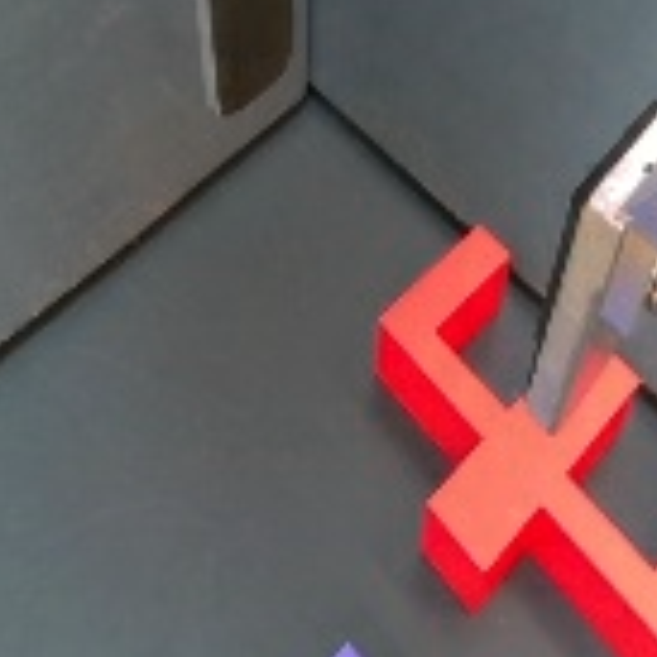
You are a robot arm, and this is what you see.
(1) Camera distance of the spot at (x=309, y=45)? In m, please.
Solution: 0.446 m
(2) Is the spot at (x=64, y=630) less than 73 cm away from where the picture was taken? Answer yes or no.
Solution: yes
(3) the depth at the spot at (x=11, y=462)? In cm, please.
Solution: 33.6 cm
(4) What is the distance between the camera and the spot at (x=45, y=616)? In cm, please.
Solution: 30.2 cm
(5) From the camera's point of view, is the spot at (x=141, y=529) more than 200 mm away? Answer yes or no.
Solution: yes
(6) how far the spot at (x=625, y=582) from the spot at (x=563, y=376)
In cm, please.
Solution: 16.8 cm
